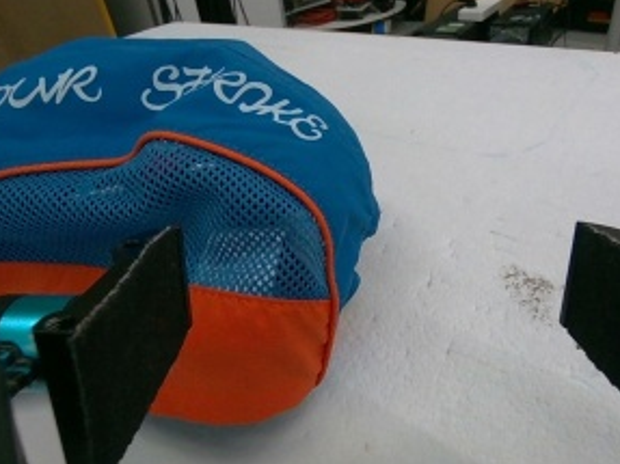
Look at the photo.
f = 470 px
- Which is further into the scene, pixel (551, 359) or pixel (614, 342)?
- Pixel (551, 359).
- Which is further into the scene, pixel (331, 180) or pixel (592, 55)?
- Pixel (592, 55).
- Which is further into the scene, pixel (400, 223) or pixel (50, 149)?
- Pixel (400, 223).
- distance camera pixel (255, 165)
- Approx. 128 mm.
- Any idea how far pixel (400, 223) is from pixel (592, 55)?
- Approx. 267 mm.
